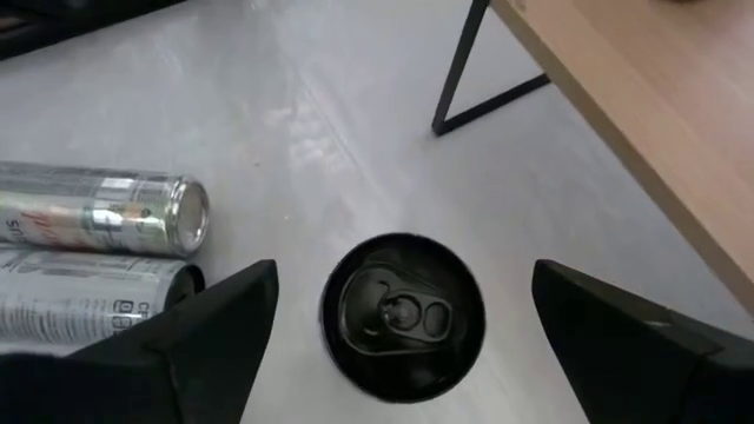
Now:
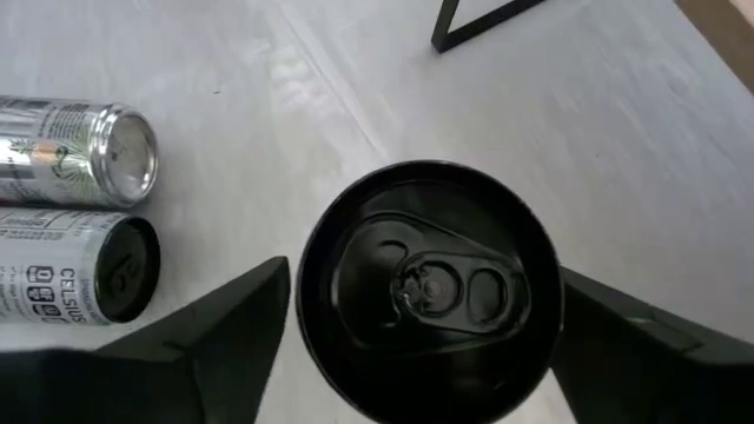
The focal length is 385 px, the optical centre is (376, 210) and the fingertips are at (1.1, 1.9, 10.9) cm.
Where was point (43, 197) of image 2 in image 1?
[123, 246]
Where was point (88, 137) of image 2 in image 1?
[165, 201]
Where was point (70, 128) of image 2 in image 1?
[152, 195]
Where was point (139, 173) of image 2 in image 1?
[194, 229]
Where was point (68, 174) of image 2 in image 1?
[147, 229]
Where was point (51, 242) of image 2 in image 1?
[133, 281]
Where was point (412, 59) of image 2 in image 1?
[415, 140]
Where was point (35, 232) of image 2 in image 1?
[121, 274]
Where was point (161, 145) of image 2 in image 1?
[212, 206]
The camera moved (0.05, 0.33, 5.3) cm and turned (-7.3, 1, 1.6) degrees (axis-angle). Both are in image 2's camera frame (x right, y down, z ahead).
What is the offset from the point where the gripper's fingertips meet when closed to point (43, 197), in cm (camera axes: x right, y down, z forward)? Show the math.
Match in image 1: (123, 246)
Lens distortion: small
Corrected for the turn = (123, 246) rotated by (7.3, -1, -1.6) degrees = (115, 204)
Shift in x = 115 - 43 = 72 px
Pixels from centre = 115 - 376 = -261 px
Depth = (focal length · move right - pixels from centre · move ahead) / shift = (385 · 0.05 - (-261) · 5.3) / 72 = (19.25 - (-1383.3)) / 72 = 1402.55 / 72 = 19.5 cm
Right of the camera ≈ -17.2 cm
Down from the camera ≈ -0.7 cm
From the fingertips = (right, down, depth) - fingertips = (-17.2, -0.7, 19.5) - (1.1, 1.9, 10.9) = (-18.3, -2.6, 8.6) cm
Is that point where the fingertips would close? no
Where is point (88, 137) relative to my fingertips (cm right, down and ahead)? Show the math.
Match in image 1: (165, 201)
Lens distortion: small
Corrected for the turn = (165, 201) rotated by (7.3, -1, -1.6) degrees = (153, 157)
Shift in x = 153 - 88 = 65 px
Pixels from centre = 153 - 376 = -223 px
Depth = (focal length · move right - pixels from centre · move ahead) / shift = (385 · 0.05 - (-223) · 5.3) / 65 = (19.25 - (-1181.9)) / 65 = 1201.15 / 65 = 18.5 cm
Right of the camera ≈ -14.0 cm
Down from the camera ≈ -3.6 cm
From the fingertips = (right, down, depth) - fingertips = (-14.0, -3.6, 18.5) - (1.1, 1.9, 10.9) = (-15.1, -5.5, 7.6) cm
Is that point where the fingertips would close? no
